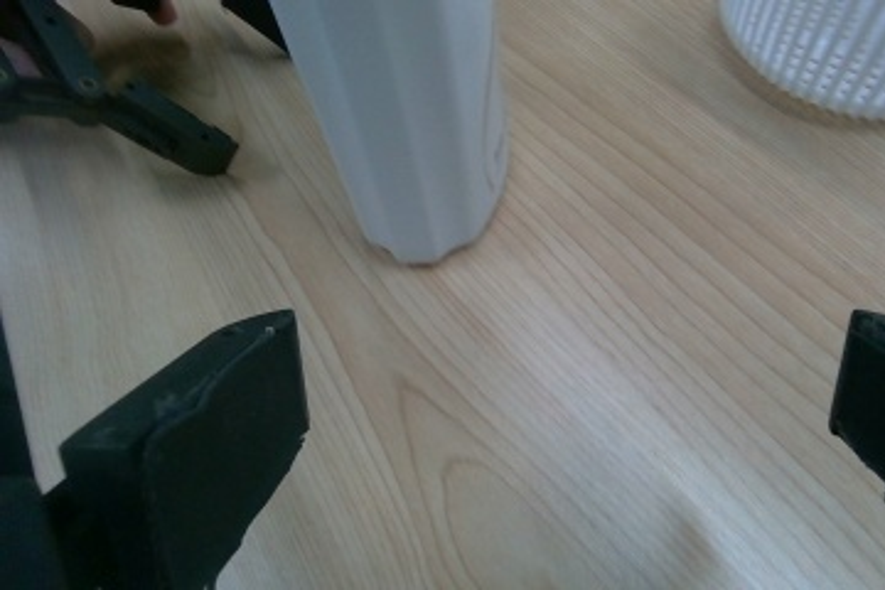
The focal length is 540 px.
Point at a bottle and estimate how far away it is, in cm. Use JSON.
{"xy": [397, 57], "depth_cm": 13.1}
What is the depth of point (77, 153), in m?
0.230
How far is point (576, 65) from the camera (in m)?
0.248
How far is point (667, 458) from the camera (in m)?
0.149
